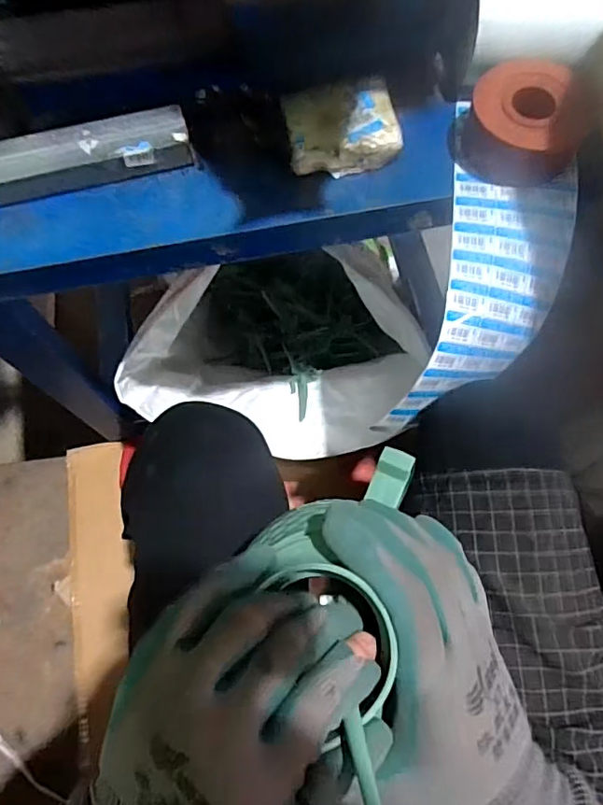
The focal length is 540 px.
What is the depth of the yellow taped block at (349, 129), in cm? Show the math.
Edges: (289, 142), (399, 123)
Real size ≈ 10.2 cm
Apparent size = √((399 − 289)² + (142 − 123)²) = 112 px
Depth = focal length × real size / apparent size = 540 × 10.2 / 112 = 49.2 cm
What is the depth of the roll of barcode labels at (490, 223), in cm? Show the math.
Edges: (506, 62), (414, 419)
Real size ≈ 33.2 cm
Apparent size = √((506 − 414)² + (419 − 62)²) = 369 px
Depth = focal length × real size / apparent size = 540 × 33.2 / 369 = 48.6 cm
